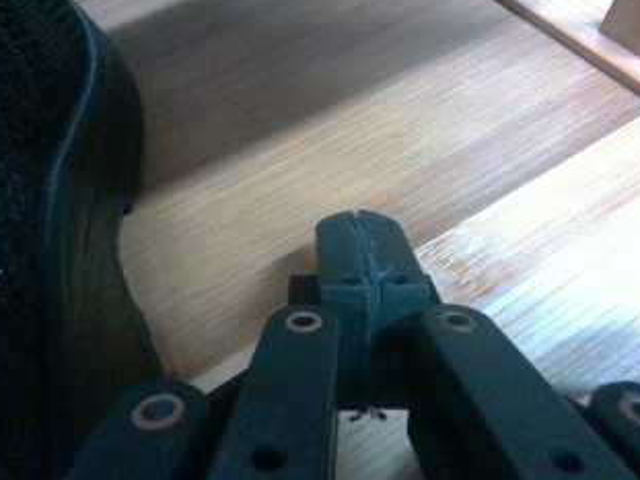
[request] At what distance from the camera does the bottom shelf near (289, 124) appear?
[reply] 15.1 centimeters
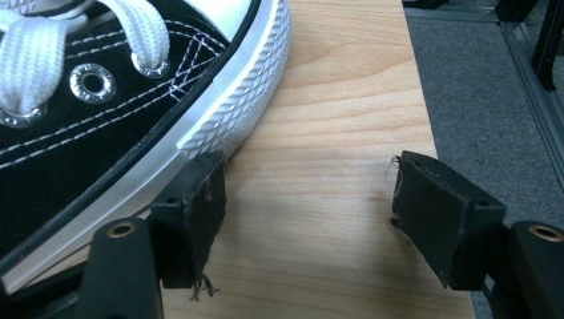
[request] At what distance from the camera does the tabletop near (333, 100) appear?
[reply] 13.4 centimeters
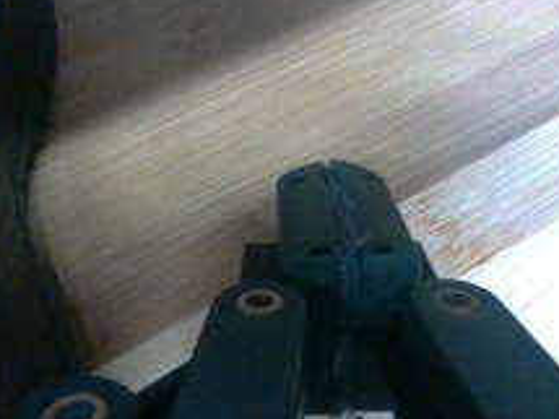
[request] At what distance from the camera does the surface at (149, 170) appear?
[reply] 13.3 centimeters
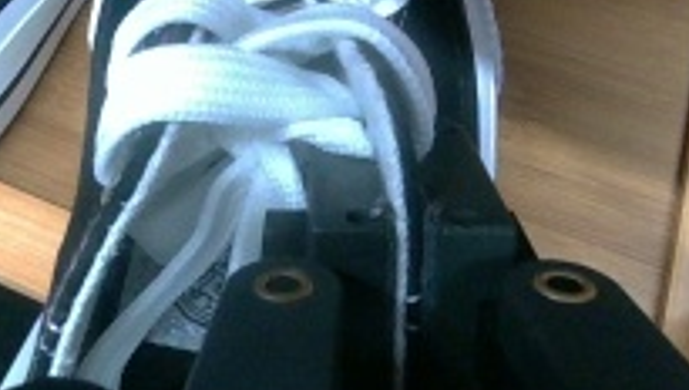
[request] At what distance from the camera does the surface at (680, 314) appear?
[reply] 16.6 centimeters
